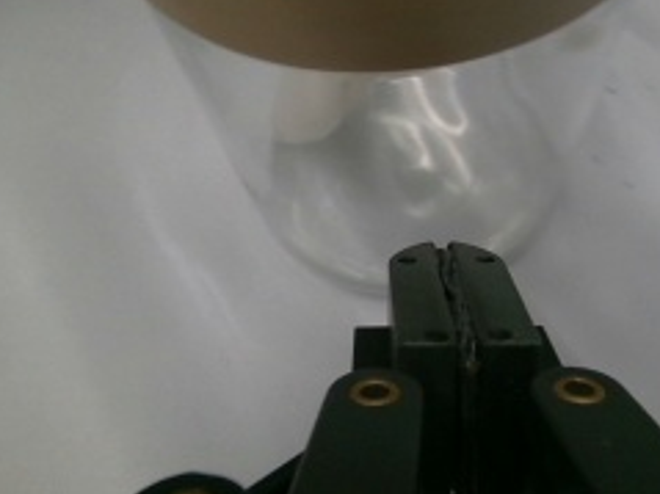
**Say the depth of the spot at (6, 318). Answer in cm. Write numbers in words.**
Fifteen centimetres.

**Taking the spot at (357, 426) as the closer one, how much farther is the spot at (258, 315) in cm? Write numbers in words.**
Eight centimetres.

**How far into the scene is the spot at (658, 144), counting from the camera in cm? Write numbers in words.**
Fourteen centimetres.

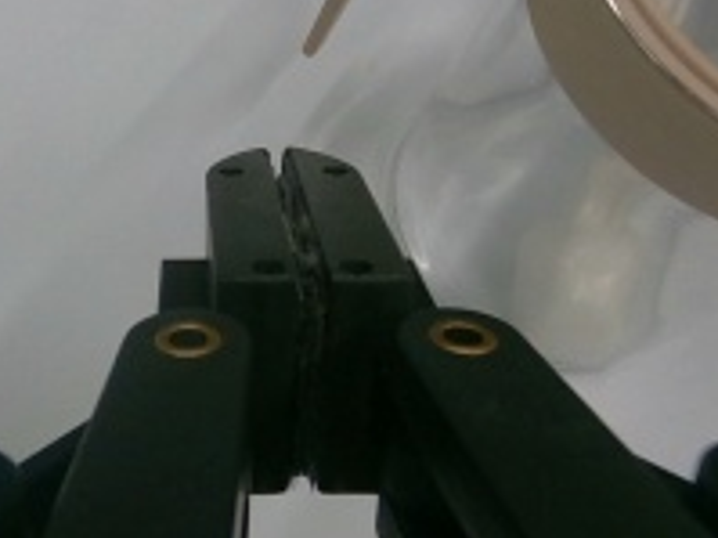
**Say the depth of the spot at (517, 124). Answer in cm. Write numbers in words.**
Twenty-two centimetres.

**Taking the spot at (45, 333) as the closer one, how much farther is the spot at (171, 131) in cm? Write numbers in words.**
Three centimetres.

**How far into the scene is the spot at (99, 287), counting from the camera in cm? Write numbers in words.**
Seventeen centimetres.

